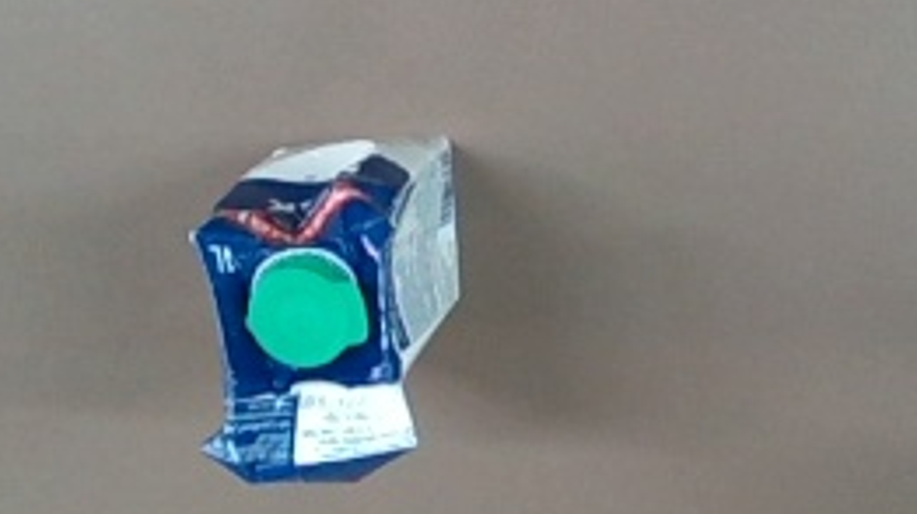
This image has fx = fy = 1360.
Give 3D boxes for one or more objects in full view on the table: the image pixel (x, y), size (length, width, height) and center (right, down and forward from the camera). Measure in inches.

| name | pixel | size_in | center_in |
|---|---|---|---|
| blue and white carton | [330, 270] | [3.4, 2.3, 7.7] | [-1.3, 0.1, 18.9] |

